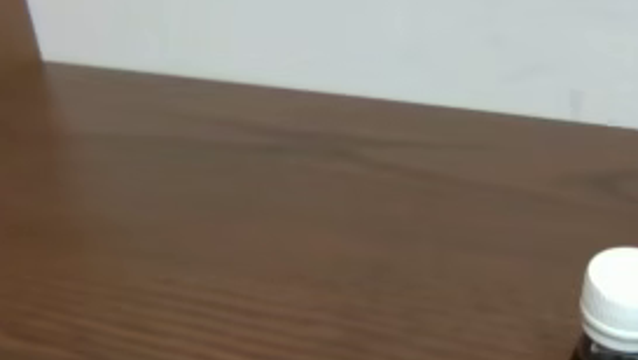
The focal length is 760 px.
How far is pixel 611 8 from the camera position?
0.539 metres

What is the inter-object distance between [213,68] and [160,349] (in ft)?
1.217

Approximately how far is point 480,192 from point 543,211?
45 mm

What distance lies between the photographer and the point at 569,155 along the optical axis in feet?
1.757

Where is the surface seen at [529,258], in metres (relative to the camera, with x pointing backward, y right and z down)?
(-0.423, 0.121, 0.045)

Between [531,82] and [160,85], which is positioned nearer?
[531,82]

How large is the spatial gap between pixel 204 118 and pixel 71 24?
196 millimetres

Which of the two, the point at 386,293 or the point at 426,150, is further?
the point at 426,150

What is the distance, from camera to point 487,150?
55.1 cm

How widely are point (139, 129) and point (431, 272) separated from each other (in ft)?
0.971

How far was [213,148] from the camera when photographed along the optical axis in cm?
58.3

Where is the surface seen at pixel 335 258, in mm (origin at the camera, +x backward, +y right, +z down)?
(-439, 11, 45)

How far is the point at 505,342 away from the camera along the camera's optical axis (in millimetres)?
359

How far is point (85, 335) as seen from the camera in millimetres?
396

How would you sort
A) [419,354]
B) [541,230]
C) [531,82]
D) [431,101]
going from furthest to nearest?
[431,101] > [531,82] > [541,230] > [419,354]

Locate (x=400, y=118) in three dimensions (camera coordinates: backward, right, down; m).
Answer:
(-0.612, 0.067, -0.049)

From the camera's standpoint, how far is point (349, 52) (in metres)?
0.644

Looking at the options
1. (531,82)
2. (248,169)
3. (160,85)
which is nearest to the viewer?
(248,169)

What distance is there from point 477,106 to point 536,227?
0.185 m

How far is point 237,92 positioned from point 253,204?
0.203 meters

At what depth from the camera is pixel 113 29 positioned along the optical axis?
0.733m

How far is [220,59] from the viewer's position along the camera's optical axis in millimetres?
699

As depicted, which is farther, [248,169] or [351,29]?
[351,29]
